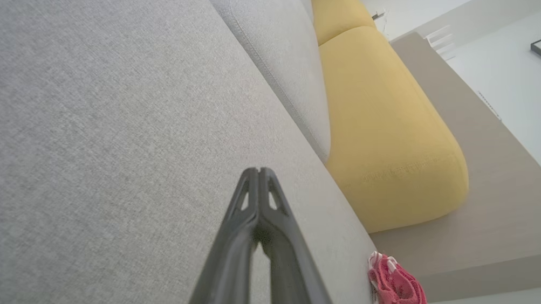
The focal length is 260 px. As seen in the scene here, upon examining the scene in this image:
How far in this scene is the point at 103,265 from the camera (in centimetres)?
14.0

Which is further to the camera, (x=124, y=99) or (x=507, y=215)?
(x=507, y=215)

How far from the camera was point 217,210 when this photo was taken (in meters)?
0.222

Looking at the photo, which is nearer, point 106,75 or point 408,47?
point 106,75

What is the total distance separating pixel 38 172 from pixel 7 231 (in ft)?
0.100

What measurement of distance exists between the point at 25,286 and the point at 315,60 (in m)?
1.057

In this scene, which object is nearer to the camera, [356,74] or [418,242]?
[418,242]

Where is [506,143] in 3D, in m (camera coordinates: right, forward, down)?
(0.849, 0.960, -0.030)

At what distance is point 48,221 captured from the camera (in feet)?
0.406

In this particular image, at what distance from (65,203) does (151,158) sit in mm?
62

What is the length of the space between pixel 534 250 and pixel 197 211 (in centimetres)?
96.1

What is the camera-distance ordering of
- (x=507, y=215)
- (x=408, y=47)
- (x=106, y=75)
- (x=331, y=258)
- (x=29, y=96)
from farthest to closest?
(x=408, y=47) > (x=507, y=215) > (x=331, y=258) > (x=106, y=75) > (x=29, y=96)

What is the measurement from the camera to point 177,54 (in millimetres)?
250

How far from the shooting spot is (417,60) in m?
1.563

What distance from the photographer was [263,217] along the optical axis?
0.250ft

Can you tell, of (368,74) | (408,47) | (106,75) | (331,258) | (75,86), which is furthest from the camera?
(408,47)

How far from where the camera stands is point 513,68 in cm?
148.2

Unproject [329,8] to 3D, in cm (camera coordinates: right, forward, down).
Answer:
(43.6, 194.9, -105.7)

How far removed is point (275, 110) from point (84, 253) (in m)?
0.337

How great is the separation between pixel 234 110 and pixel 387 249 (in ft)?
2.788

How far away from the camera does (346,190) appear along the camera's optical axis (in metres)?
0.830

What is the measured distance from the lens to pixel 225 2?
0.570 meters

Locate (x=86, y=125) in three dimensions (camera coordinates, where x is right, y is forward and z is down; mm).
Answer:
(-112, 153, -16)
